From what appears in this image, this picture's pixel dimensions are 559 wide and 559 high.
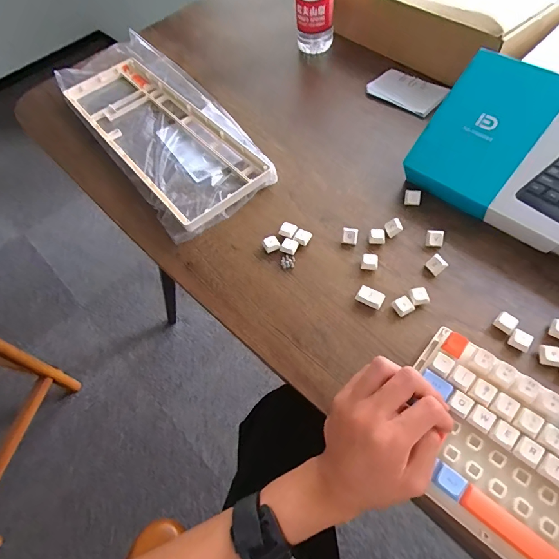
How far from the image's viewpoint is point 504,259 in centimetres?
42.2

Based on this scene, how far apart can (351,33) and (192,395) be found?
98.5 centimetres

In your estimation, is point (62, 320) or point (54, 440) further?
point (62, 320)

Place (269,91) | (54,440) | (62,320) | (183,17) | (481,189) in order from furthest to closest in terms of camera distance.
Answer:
(62,320), (54,440), (183,17), (269,91), (481,189)

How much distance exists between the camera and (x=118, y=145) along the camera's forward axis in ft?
1.904

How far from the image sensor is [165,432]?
1.101 metres

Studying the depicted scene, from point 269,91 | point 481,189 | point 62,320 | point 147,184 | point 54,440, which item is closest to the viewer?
point 481,189

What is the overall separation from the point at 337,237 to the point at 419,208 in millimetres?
110

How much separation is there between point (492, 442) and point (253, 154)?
426 millimetres

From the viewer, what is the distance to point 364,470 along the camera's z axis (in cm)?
28.6

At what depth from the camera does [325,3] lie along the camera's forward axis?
60.6cm

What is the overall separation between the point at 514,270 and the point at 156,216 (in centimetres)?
43.8

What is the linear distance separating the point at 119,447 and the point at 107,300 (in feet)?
1.660

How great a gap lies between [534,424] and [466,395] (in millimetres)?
52

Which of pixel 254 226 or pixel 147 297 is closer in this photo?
pixel 254 226

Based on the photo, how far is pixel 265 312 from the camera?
42.3 centimetres

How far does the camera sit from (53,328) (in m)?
1.355

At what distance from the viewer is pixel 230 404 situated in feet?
3.518

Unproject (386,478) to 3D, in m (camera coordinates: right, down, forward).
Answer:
(0.079, 0.147, 0.279)

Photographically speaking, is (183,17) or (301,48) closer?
(301,48)

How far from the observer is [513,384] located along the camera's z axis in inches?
12.40

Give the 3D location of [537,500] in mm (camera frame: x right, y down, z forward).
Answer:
(194, 167, 285)

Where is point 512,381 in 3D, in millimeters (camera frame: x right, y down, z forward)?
(195, 85, 315)
